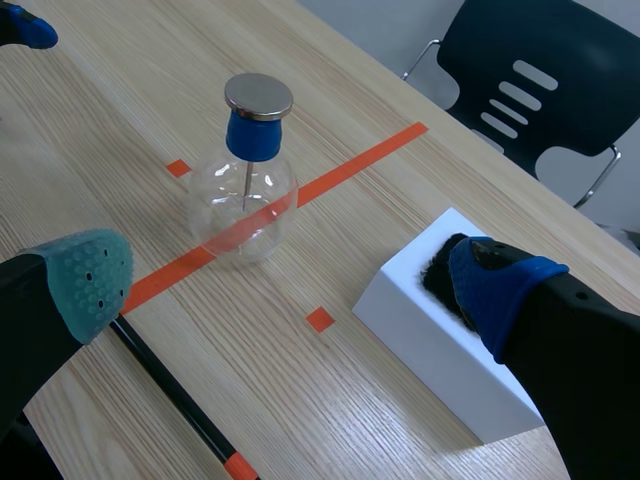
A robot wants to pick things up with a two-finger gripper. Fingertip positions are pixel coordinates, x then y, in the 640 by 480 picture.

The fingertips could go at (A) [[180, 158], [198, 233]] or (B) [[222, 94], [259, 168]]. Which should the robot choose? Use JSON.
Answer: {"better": "B", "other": "slips"}

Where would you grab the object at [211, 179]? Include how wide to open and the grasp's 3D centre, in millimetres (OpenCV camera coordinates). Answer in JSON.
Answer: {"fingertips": [[203, 139], [308, 135]], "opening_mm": 78, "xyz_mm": [-49, -73, 286]}

